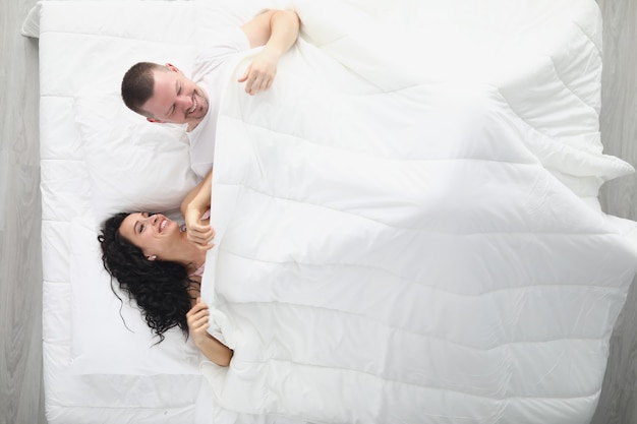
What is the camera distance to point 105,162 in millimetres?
1610

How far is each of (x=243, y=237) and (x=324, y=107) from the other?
37 cm

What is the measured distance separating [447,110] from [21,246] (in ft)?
4.68

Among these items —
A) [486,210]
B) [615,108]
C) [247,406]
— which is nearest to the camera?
[486,210]

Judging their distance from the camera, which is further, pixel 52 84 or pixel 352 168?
pixel 52 84

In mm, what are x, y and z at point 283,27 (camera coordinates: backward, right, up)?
(-1468, -86, 453)

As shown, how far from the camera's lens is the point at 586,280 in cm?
142

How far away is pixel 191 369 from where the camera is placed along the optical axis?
62.7 inches

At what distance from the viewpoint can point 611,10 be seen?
186cm

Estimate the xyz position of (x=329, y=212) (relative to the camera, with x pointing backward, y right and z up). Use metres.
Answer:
(-1.39, 0.02, 0.00)

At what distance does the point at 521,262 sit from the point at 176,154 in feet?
3.07

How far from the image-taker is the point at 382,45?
139 cm

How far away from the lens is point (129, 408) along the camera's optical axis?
163 centimetres

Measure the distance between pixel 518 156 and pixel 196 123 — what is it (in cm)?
80

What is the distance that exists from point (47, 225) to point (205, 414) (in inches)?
27.0

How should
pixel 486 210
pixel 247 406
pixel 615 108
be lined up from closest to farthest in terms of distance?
1. pixel 486 210
2. pixel 247 406
3. pixel 615 108

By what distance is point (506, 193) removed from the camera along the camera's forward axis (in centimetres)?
129

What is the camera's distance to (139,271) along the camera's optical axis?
1590 millimetres

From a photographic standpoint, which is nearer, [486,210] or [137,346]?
[486,210]

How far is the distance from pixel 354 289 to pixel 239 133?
47 cm

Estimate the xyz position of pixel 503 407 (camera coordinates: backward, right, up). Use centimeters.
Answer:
(-146, 45, -48)

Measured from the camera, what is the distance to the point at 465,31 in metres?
1.47

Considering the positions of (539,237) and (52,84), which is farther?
(52,84)
